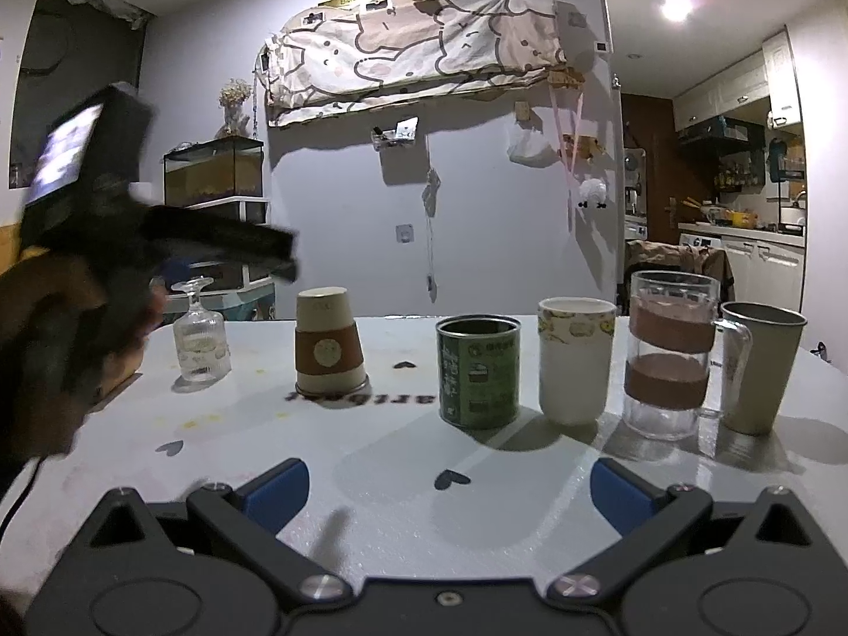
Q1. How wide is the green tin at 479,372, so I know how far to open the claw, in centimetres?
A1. 7 cm.

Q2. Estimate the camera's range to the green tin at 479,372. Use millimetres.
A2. 346 mm.

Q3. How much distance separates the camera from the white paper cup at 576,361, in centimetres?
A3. 33 cm.

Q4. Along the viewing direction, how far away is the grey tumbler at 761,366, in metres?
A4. 0.28 m.

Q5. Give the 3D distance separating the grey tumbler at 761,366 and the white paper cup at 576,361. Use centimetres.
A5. 15 cm.

